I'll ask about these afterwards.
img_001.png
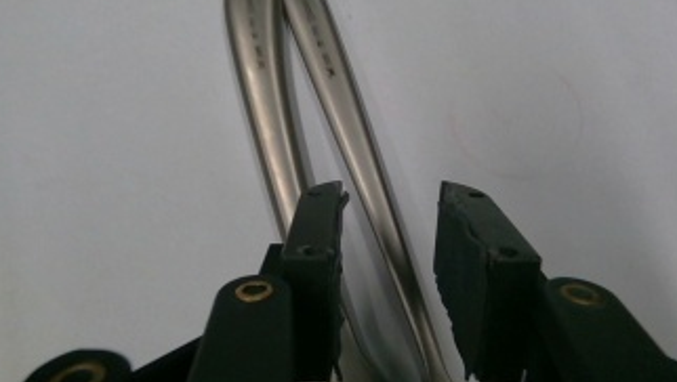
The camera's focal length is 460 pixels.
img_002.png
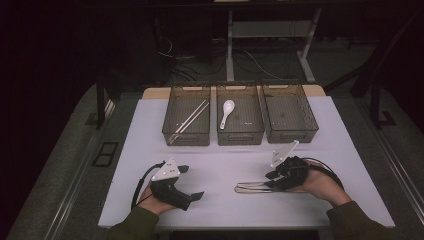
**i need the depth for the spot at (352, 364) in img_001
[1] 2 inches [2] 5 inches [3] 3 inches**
2

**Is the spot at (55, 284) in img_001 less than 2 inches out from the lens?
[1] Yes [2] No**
2

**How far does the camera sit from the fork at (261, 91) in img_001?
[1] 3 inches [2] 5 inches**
2

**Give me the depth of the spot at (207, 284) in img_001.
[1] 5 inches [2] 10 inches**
1

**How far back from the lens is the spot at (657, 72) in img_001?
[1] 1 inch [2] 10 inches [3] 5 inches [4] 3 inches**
3

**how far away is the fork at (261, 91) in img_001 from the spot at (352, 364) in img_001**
3 inches

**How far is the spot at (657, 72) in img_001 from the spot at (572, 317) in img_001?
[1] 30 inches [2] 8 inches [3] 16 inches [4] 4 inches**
4

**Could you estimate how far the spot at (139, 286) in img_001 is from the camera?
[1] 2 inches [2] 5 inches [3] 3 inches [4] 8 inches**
2

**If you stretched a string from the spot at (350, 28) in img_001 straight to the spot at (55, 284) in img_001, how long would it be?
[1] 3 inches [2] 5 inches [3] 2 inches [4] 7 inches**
2

